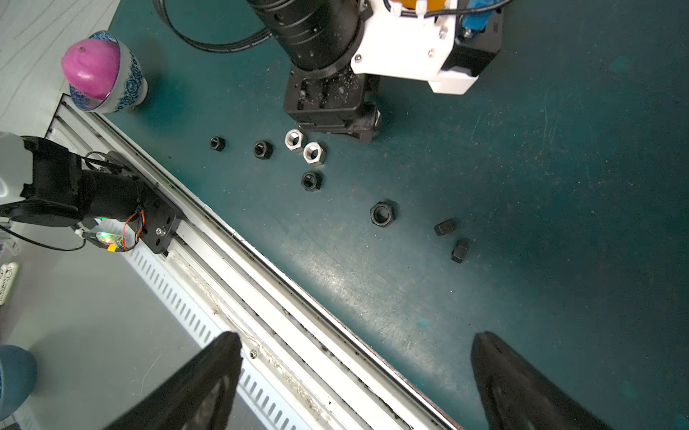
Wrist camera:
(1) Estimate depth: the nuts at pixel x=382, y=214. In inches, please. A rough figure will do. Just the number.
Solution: 10
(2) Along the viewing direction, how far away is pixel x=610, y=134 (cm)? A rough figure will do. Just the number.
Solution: 21
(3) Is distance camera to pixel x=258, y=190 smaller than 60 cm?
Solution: Yep.
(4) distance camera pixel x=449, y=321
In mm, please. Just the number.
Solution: 236
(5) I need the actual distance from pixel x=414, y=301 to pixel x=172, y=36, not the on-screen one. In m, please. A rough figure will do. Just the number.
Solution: 0.53
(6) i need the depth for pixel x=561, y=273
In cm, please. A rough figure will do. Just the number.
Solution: 21
